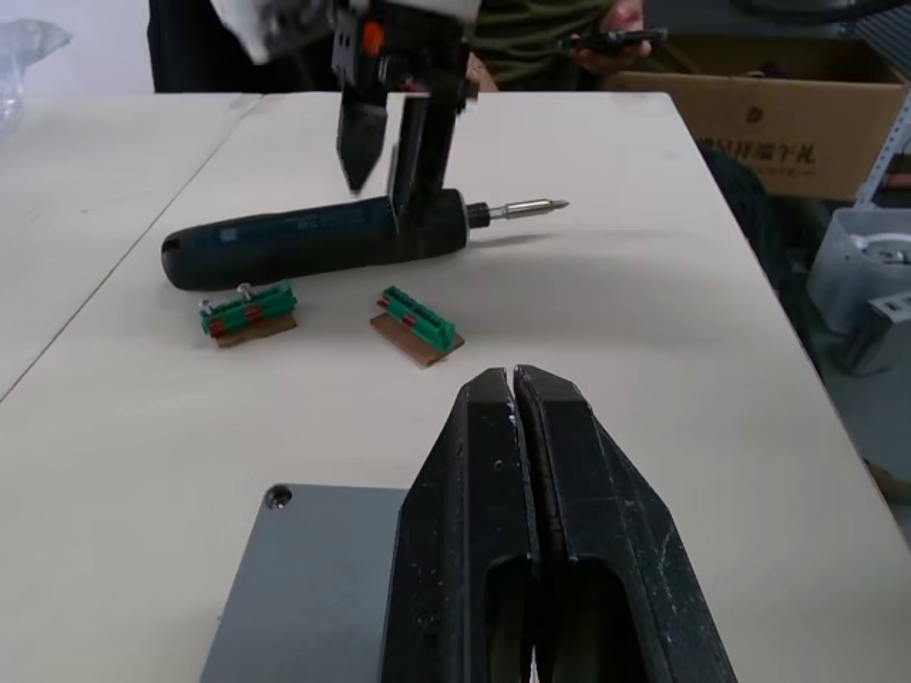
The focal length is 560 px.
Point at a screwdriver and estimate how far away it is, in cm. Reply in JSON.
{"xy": [271, 248], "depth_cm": 30.2}
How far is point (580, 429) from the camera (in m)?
0.07
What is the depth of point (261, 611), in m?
0.14
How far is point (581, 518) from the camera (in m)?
0.06
